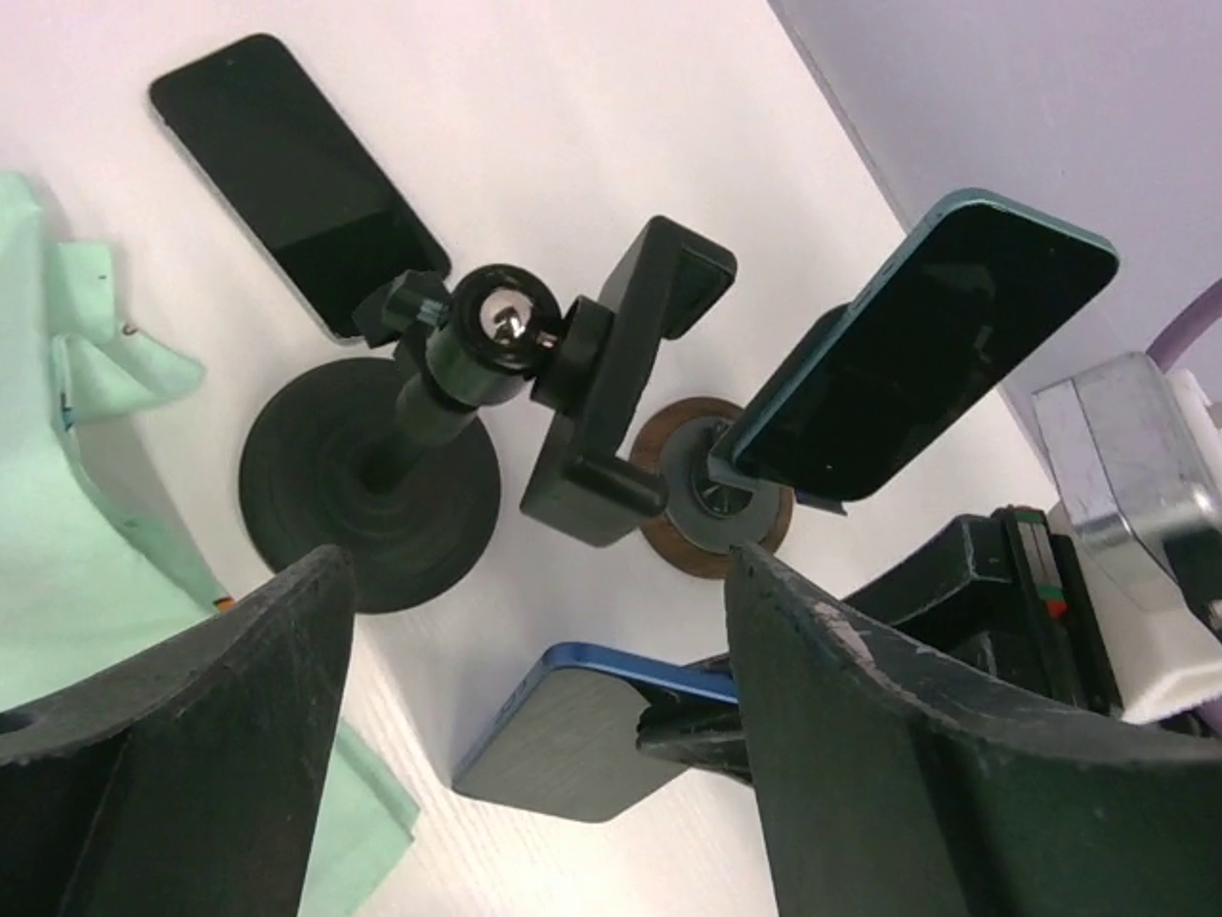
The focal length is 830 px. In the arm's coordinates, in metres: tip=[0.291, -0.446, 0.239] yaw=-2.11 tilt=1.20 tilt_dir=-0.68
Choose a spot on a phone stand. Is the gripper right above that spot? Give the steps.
Phone stand: at (371, 488)
Where the gripper would land: (361, 647)
Gap right in the image ~ -0.003 m
Gap up in the image ~ 0.063 m
Image right, in the arm's axes = (cos(yaw), sin(yaw)) = (cos(-2.11), sin(-2.11)) = (-0.513, -0.858)
Image up, in the arm's axes = (-sin(yaw), cos(yaw)) = (0.858, -0.513)
Move = gap right * image right + gap up * image up = -0.003 * (-0.513, -0.858) + 0.063 * (0.858, -0.513) = (0.056, -0.030) m
Target = tip + move = (0.291, -0.446) + (0.056, -0.030) = (0.347, -0.476) m
Length of the move = sqrt(0.056**2 + (-0.030)**2) = 0.064 m
Lined up (within 0.02 m)? 0.064 >= 0.02, so no
